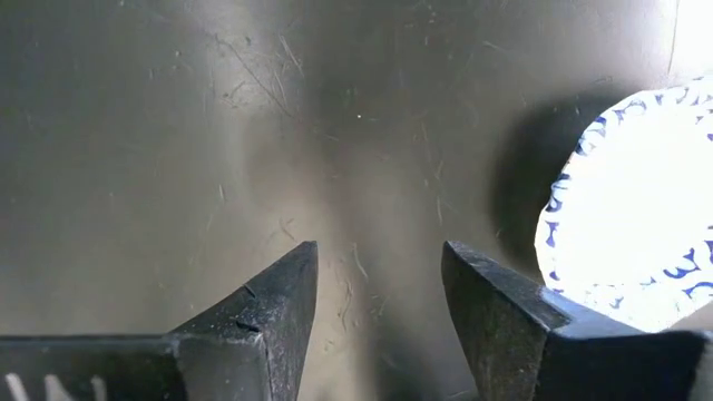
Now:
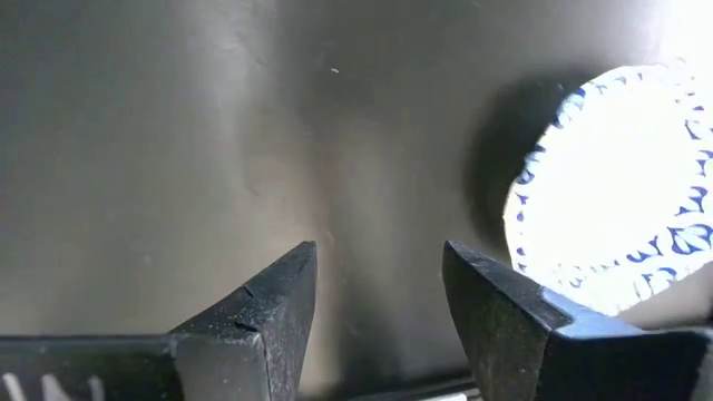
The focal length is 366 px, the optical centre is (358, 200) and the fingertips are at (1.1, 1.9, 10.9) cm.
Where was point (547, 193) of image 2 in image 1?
[576, 218]
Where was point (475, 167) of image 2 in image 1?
[498, 194]
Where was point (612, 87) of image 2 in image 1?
[631, 113]
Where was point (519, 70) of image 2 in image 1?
[534, 97]
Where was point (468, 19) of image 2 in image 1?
[482, 55]
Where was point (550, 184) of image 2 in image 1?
[579, 209]
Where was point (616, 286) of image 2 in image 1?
[655, 304]
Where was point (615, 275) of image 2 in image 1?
[653, 292]
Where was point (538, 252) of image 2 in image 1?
[572, 275]
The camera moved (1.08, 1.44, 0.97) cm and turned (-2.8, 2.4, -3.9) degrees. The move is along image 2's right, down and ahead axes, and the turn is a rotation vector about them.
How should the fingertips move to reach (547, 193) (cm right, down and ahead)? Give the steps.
Match in image 1: (576, 218)
Lens distortion: small
Without the rotation = (576, 218) rotated by (2.8, -2.4, 3.9) degrees = (554, 214)
Disparity in y = 214 - 193 = 21 px
Pixels from centre = 214 - 200 = 14 px
Depth = (focal length · move down - pixels from centre · move ahead) / disparity = (366 · 1.44 - 14 · 0.97) / 21 = (527.04 - 13.58) / 21 = 513.46 / 21 = 24.5 cm
Right of the camera = (x - centre x) · depth / focal length = (547 - 358) · 24.5 / 366 = 12.7 cm
Down from the camera = (y - centre y) · depth / focal length = (193 - 200) · 24.5 / 366 = -0.5 cm
Offset = (right, down, depth) - fingertips = (12.7, -0.5, 24.5) - (1.1, 1.9, 10.9) = (11.6, -2.4, 13.6) cm
Between the fingers? no
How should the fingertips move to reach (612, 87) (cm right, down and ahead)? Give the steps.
Match in image 1: (631, 113)
Lens distortion: small
Without the rotation = (631, 113) rotated by (2.8, -2.4, 3.9) degrees = (616, 115)
Disparity in y = 115 - 87 = 28 px
Pixels from centre = 115 - 200 = -85 px
Depth = (focal length · move down - pixels from centre · move ahead) / disparity = (366 · 1.44 - (-85) · 0.97) / 28 = (527.04 - (-82.45)) / 28 = 609.49 / 28 = 21.8 cm
Right of the camera ≈ 15.3 cm
Down from the camera ≈ -6.8 cm
Offset = (right, down, depth) - fingertips = (15.3, -6.8, 21.8) - (1.1, 1.9, 10.9) = (14.2, -8.7, 10.9) cm
Between the fingers? no
